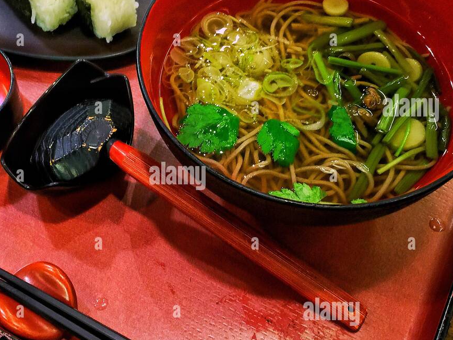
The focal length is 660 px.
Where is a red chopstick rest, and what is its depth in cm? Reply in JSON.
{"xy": [28, 317], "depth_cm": 31.3}
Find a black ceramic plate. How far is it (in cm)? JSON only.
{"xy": [5, 24], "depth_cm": 42.2}
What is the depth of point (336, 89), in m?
0.343
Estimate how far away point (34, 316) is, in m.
0.313
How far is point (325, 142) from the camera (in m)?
0.331
